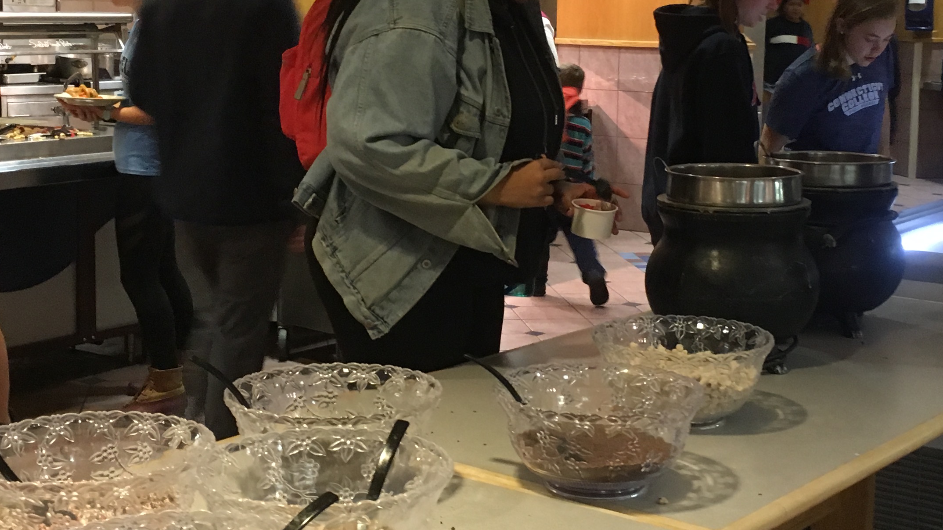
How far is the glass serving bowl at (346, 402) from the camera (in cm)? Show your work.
Edge pixels: (224, 399), (441, 391)
True span ≈ 28.5 cm
Span in the image = √((441 - 224)² + (399 - 391)²) = 217 px
Focal length ≈ 1350 px
Distance = focal length · true span / span in the image = 1350 · 28.5 / 217 = 177.3 cm
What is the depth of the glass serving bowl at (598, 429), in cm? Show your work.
Edge pixels: (492, 394), (704, 394)
True span ≈ 26.8 cm
Span in the image = 704 - 492 = 212 px
Distance = focal length · true span / span in the image = 1350 · 26.8 / 212 = 170.7 cm
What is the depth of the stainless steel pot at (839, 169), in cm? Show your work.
Edge pixels: (770, 160), (894, 164)
True span ≈ 23.7 cm
Span in the image = √((894 - 770)² + (164 - 160)²) = 124 px
Distance = focal length · true span / span in the image = 1350 · 23.7 / 124 = 258.0 cm
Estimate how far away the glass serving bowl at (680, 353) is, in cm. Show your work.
Edge pixels: (594, 340), (774, 341)
True span ≈ 28.1 cm
Span in the image = √((774 - 594)² + (341 - 340)²) = 180 px
Distance = focal length · true span / span in the image = 1350 · 28.1 / 180 = 210.8 cm
